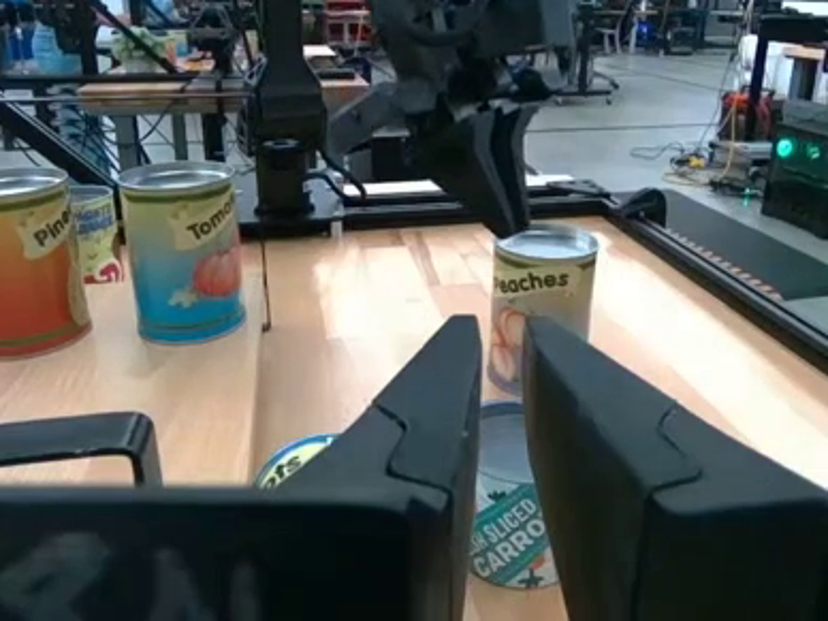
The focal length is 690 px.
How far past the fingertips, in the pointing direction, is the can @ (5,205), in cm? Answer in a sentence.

The forward distance from the fingertips along the approach axis to the can @ (5,205) is 26.5 cm.

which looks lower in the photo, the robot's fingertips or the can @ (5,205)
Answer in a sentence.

The robot's fingertips are lower in the photo.

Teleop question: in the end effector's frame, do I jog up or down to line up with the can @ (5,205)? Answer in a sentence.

In the tool frame, the vertical direction toward the can @ (5,205) is down.

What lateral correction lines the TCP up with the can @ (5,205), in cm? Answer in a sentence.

The TCP must translate sideways to align with the can @ (5,205), by 25.3 cm to the left.

